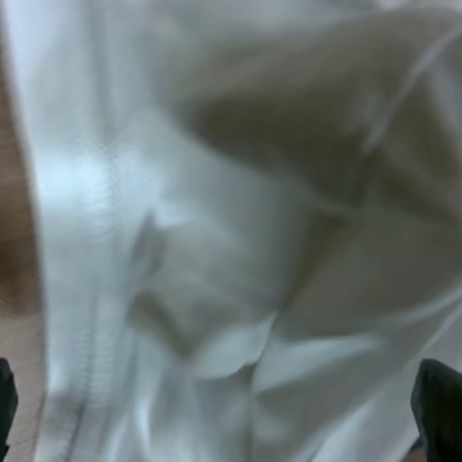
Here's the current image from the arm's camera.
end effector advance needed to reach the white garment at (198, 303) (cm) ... 3.3
